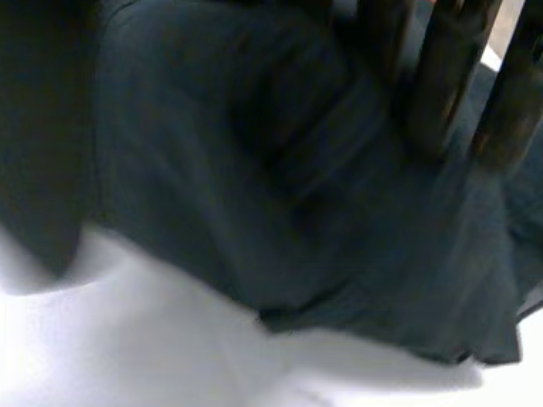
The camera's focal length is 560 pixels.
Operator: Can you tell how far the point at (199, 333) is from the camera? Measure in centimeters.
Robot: 18.5 cm
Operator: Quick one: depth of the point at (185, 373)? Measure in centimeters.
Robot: 17.2 cm
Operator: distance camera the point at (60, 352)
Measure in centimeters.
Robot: 15.6 cm
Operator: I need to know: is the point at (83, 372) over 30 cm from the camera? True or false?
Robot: false
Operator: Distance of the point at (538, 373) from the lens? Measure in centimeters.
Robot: 27.6 cm
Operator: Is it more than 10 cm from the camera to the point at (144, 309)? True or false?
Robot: true
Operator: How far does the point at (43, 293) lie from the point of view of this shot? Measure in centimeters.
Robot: 16.5 cm
